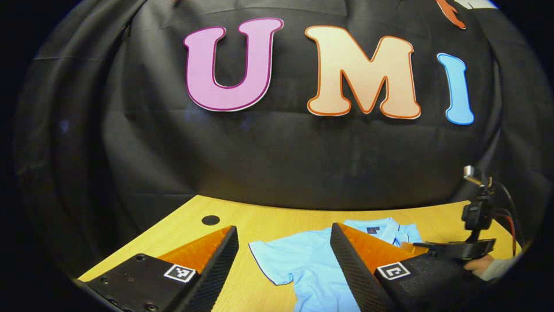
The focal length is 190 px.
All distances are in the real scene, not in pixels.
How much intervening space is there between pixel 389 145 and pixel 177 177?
67.2 centimetres

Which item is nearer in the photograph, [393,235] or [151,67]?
[393,235]

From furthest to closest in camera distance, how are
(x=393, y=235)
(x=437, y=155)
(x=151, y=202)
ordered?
(x=151, y=202), (x=437, y=155), (x=393, y=235)

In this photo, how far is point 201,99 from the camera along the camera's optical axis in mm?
466

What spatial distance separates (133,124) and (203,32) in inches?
17.17

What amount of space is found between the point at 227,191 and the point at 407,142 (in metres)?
0.56

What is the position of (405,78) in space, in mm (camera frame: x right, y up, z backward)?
(357, 244, -380)

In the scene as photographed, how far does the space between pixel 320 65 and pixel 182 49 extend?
1.439 feet

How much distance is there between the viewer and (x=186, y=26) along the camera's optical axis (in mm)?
428

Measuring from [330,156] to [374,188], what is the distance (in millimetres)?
177

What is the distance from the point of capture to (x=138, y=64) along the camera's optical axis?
1.529 ft

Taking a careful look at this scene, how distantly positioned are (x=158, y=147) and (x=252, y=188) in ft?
1.17

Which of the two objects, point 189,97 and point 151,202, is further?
point 151,202

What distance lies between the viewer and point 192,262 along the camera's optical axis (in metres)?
0.09

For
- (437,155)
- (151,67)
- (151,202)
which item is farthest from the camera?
(151,202)

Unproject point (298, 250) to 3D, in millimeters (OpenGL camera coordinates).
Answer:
(45, -232, -352)

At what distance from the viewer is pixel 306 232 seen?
16.45 inches

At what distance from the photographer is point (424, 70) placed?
0.36 meters

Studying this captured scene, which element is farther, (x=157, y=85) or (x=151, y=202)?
(x=151, y=202)

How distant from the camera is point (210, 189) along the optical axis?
574 millimetres

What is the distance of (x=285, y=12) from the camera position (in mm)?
388

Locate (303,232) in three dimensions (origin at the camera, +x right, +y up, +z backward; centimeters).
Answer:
(6.2, -21.5, -41.6)

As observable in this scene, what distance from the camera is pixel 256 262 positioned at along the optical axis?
317 mm
